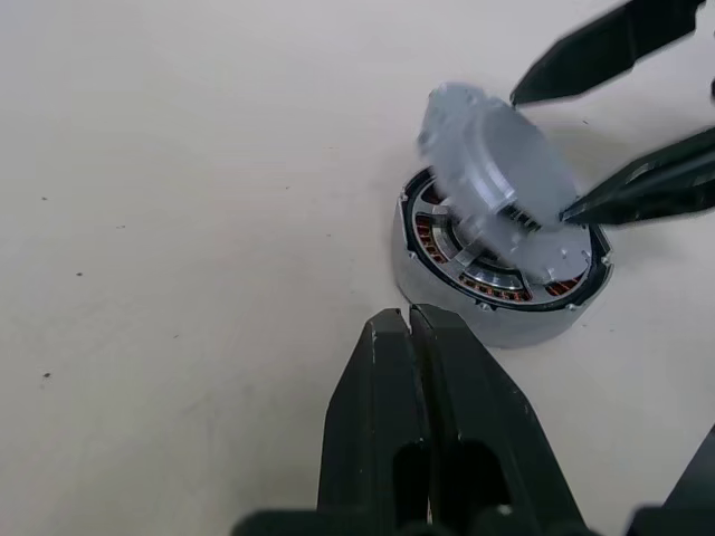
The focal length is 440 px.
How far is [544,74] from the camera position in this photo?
0.612 ft

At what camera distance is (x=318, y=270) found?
16.7 cm

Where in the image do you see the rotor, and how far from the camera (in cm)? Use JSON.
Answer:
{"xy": [497, 168], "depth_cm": 13.3}

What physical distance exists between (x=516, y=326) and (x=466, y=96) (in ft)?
0.28

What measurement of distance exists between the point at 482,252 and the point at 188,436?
10.8 centimetres

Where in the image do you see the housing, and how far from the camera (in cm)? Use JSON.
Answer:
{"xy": [493, 307], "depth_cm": 14.8}

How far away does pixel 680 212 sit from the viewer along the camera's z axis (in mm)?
136

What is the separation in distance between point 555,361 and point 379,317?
0.346ft

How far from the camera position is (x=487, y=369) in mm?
72

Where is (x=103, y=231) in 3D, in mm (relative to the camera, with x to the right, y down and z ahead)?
(-92, -14, 159)

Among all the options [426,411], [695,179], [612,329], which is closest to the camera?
[426,411]

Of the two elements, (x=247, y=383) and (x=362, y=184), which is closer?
(x=247, y=383)

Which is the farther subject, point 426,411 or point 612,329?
point 612,329

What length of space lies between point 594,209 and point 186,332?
134 millimetres

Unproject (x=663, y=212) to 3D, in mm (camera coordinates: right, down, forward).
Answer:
(95, -18, 136)

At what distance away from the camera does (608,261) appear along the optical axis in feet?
0.54

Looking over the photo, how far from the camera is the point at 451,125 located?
0.15m

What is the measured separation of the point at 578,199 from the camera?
0.14m

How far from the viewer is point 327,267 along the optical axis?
16.9 cm
